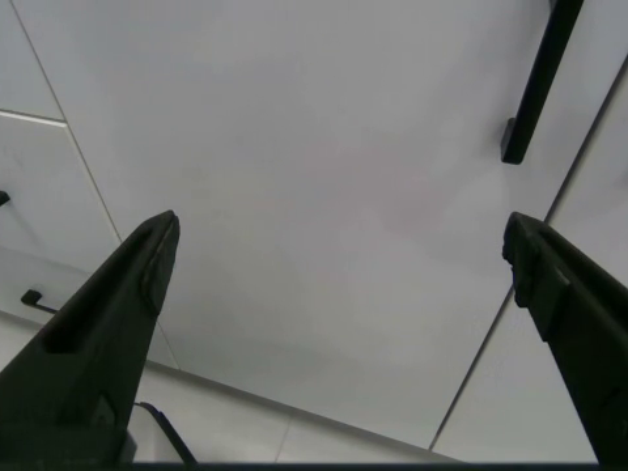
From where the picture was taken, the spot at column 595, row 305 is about 8.8 cm away.
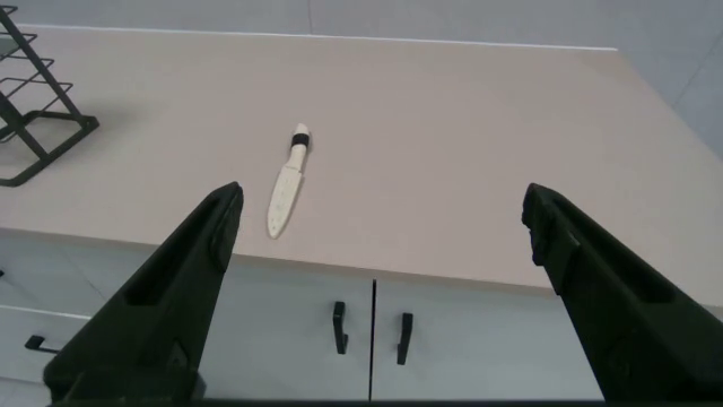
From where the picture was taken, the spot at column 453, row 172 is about 44.8 cm away.
